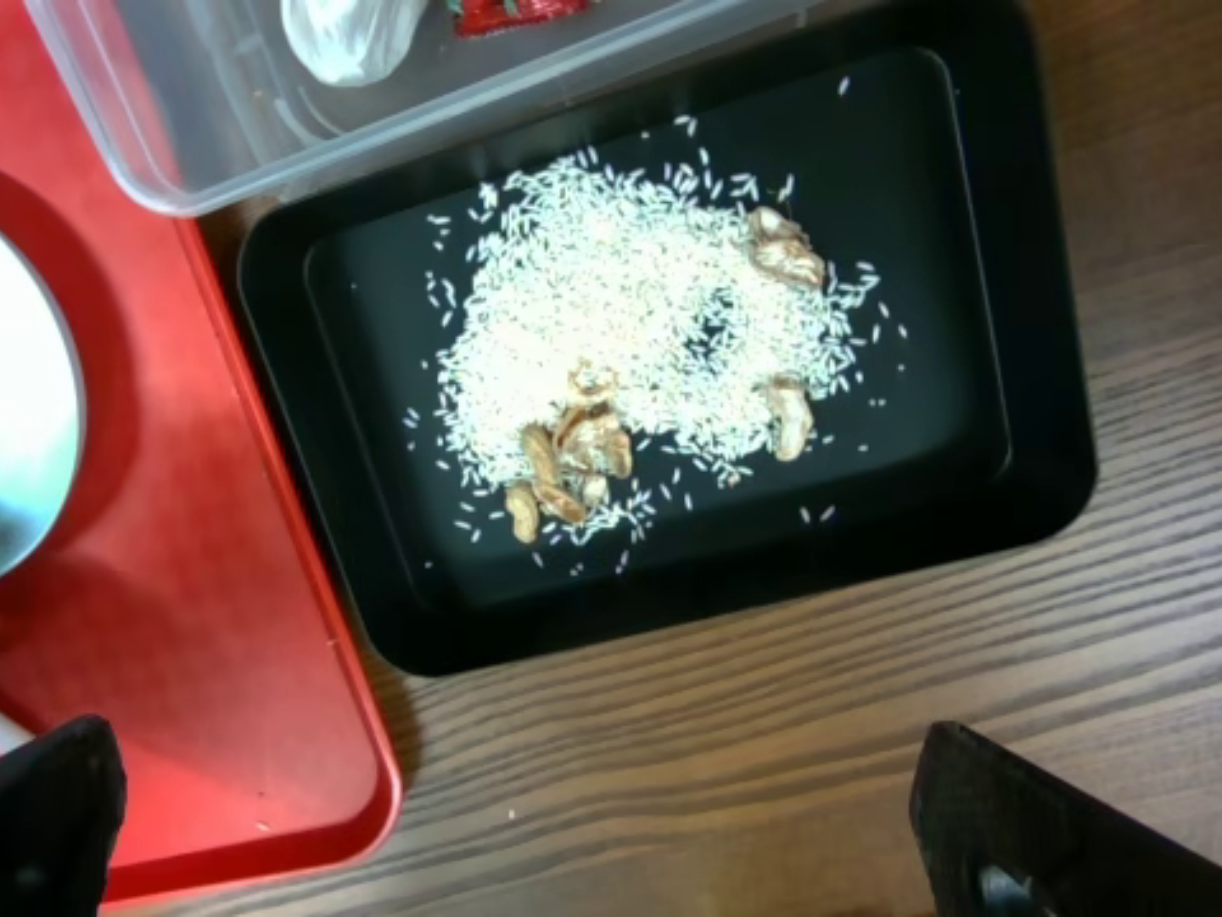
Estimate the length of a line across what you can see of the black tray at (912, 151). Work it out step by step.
Physical span ≈ 27.7 cm
Edges: (281, 430), (1062, 250)
Span in pixels = sqrt((1062 - 281)^2 + (430 - 250)^2) = 801 px
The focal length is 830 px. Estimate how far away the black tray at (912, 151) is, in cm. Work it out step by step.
Depth = focal length * physical span / span in pixels = 830 * 27.7 / 801 = 28.7 cm
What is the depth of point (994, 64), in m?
0.27
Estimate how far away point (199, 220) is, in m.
0.33
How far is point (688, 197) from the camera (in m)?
0.30
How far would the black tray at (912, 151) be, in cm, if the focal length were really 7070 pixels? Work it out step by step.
Depth = focal length * physical span / span in pixels = 7070 * 27.7 / 801 = 244.5 cm
